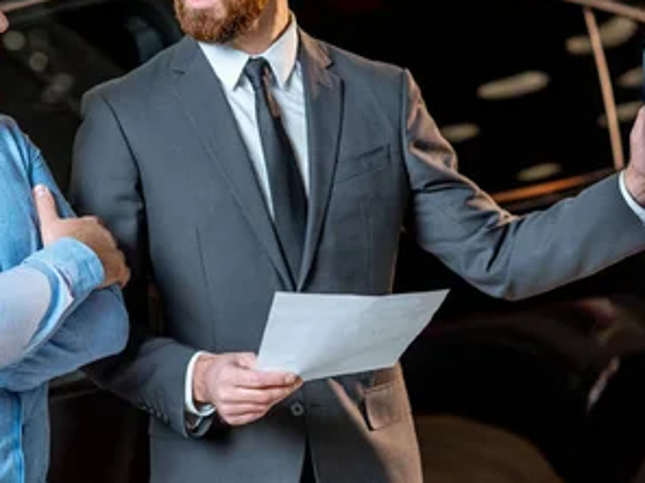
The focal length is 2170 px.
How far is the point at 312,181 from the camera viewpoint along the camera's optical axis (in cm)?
283

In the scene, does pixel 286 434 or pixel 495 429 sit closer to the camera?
pixel 286 434

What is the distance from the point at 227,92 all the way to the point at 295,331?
453mm

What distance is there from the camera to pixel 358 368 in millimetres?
2640

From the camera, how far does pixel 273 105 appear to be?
2849mm

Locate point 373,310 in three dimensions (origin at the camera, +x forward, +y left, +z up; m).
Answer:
(2.57, -0.06, -0.08)

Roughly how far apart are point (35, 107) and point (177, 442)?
2.28ft

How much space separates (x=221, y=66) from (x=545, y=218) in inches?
19.1

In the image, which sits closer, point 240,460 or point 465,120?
point 240,460

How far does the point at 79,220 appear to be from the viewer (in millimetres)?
2524

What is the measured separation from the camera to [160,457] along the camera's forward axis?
112 inches

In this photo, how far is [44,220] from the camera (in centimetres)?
250

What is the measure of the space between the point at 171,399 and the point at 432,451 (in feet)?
2.76

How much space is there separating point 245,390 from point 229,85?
1.49 ft

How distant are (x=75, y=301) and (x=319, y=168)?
0.53m

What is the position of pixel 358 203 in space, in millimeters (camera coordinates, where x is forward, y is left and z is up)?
(2865, -47, 50)

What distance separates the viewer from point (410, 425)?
2968 millimetres

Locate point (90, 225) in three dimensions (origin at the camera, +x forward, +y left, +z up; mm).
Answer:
(2520, 270, 19)

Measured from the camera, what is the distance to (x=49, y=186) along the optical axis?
2.60 meters

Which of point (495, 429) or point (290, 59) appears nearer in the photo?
point (290, 59)

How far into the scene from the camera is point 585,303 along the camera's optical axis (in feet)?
11.8
